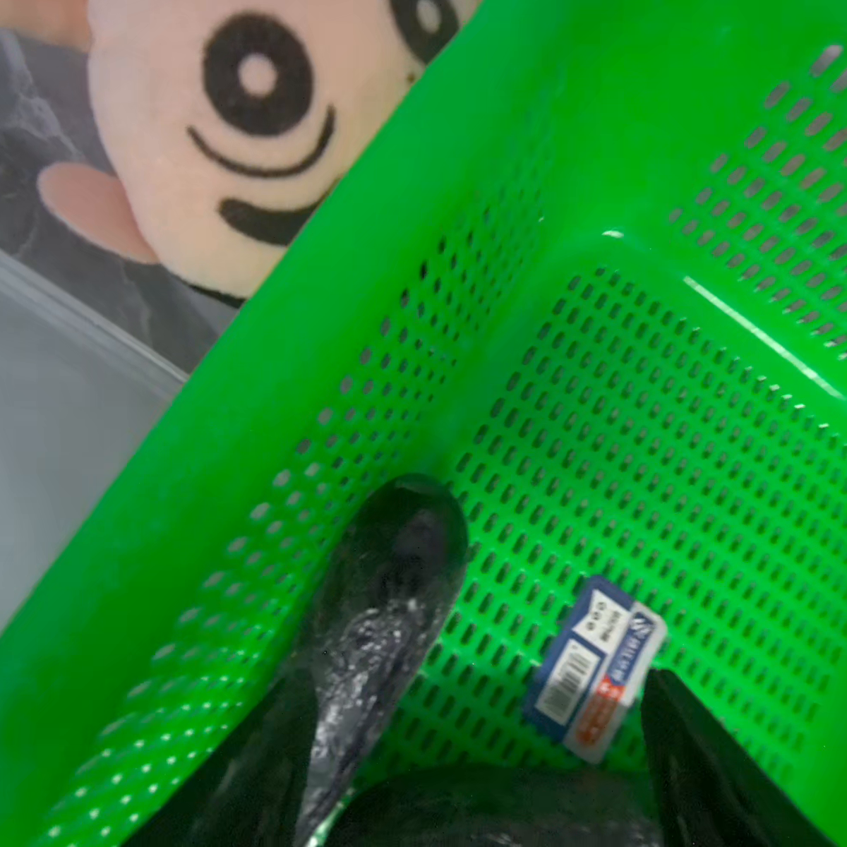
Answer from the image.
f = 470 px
Where does the green perforated basket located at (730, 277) sit laterally compared with the fingertips? Tell me briefly.
Answer: 10 centimeters right, more or less.
Compute the distance along the gripper's forward axis from the finger tips to the green perforated basket. Tell me briefly.
Answer: Roughly 13 centimeters ahead of the tips.
Up-down offset from the TCP line to the green perforated basket, per the wrist camera? Tell me briefly.
Answer: Estimate: 5 centimeters up.
